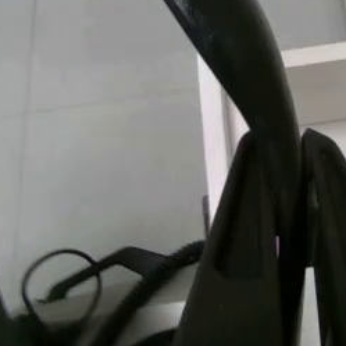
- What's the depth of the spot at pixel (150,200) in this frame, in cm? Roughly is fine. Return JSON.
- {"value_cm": 96}
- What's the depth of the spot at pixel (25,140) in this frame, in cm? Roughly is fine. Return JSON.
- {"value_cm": 111}
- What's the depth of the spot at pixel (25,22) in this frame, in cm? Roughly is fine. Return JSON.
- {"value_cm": 122}
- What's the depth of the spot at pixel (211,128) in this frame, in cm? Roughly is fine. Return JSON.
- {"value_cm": 36}
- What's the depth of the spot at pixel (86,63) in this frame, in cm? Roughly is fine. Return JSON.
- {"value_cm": 111}
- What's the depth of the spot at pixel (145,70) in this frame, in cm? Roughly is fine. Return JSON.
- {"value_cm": 105}
